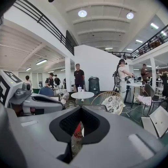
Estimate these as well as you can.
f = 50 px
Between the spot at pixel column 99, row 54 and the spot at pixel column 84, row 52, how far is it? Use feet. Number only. 3.2
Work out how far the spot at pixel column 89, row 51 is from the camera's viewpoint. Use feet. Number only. 10.1
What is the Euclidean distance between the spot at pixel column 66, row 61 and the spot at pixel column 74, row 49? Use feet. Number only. 5.1
